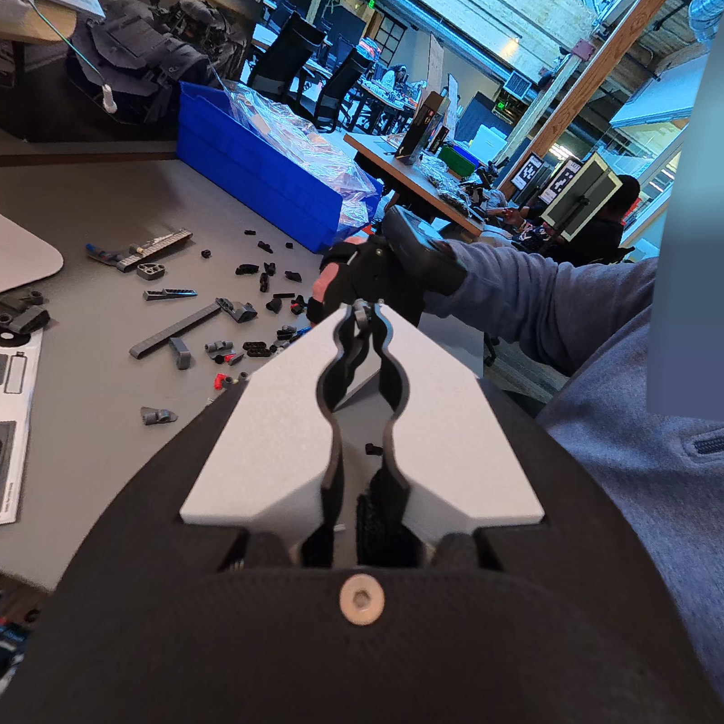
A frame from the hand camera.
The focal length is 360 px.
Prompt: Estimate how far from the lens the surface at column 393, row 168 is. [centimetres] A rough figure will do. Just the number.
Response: 159

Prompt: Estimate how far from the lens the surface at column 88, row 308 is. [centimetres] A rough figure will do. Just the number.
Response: 30

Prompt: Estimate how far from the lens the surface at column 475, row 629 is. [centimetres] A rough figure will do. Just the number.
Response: 5

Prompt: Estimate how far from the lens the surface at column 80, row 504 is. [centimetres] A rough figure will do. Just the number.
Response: 21

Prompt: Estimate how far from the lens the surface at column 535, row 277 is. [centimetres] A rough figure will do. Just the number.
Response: 44

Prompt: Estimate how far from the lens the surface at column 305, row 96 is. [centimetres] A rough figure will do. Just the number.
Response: 309

